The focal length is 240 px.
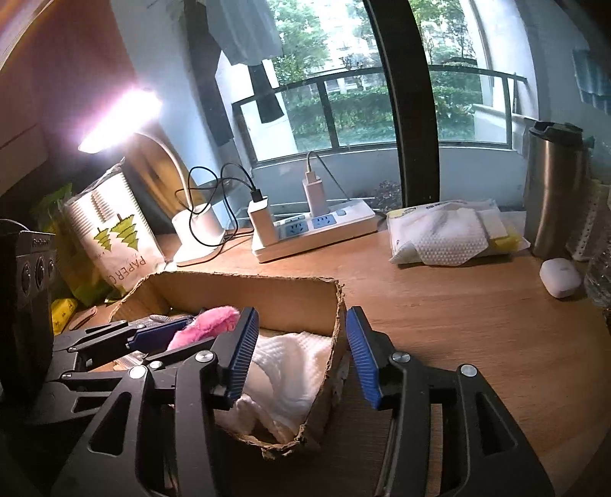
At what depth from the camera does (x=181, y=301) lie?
0.911ft

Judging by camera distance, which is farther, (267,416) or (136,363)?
(136,363)

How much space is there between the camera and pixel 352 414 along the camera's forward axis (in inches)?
5.80

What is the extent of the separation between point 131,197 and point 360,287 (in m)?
0.402

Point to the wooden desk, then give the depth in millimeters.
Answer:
(458, 313), 189 millimeters

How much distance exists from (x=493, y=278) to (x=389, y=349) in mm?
218

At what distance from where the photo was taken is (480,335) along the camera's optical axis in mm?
159

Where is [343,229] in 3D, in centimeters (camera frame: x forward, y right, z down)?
(33.5, 6.0, -2.9)

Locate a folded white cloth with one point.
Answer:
[290,363]

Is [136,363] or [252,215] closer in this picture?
[136,363]

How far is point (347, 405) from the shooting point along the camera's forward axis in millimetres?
155

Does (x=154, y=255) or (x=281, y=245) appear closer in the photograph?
(x=281, y=245)

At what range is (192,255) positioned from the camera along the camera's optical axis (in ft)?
1.317

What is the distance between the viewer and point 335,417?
14.9 centimetres

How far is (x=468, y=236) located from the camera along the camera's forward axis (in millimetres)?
223

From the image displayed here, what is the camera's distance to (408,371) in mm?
68

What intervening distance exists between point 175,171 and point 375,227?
0.385 meters

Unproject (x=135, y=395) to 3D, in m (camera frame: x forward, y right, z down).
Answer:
(0.051, -0.054, 0.047)

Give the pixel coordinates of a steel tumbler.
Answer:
(553,190)

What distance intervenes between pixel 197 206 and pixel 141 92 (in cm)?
25.8

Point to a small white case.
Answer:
[559,276]
